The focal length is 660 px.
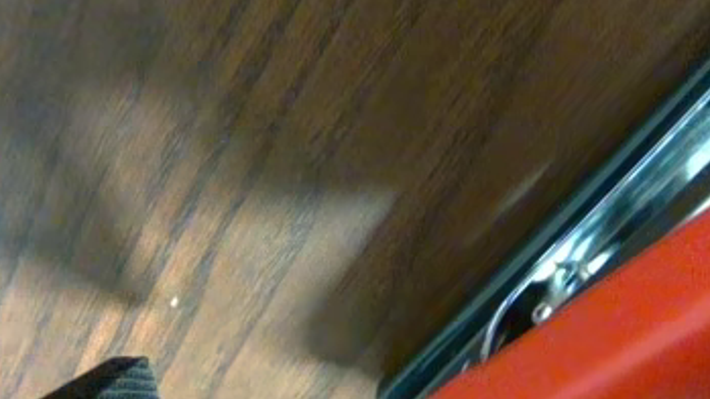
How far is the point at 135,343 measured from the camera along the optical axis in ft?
0.40

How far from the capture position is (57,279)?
0.12 metres

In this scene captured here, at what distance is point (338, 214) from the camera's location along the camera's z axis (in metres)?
0.10

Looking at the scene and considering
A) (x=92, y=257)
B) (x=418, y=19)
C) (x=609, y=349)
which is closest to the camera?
(x=609, y=349)

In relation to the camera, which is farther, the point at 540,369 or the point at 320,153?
the point at 320,153

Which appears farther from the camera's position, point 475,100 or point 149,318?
point 149,318

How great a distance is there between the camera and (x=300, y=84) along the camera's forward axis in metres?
0.09

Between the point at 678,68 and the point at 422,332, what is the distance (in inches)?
2.29

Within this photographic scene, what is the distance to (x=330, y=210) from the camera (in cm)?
10.3

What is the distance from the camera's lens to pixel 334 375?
0.389 ft

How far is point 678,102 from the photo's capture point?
8.6 centimetres

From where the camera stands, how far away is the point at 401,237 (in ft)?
0.34

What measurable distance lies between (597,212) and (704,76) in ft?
0.08

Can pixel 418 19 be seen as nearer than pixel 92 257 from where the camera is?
Yes

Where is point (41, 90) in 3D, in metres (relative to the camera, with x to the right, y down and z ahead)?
(-0.045, -0.016, 0.099)

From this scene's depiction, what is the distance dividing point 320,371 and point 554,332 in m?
0.06

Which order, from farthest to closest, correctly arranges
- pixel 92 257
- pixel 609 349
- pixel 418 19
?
1. pixel 92 257
2. pixel 418 19
3. pixel 609 349

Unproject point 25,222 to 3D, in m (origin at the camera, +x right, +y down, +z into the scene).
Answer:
(-0.052, 0.004, 0.111)

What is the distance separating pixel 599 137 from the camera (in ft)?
0.30

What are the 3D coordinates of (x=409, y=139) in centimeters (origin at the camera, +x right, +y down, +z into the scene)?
(0.8, -0.9, 9.5)

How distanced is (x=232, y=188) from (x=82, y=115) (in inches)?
0.95

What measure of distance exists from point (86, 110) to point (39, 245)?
1.06 inches
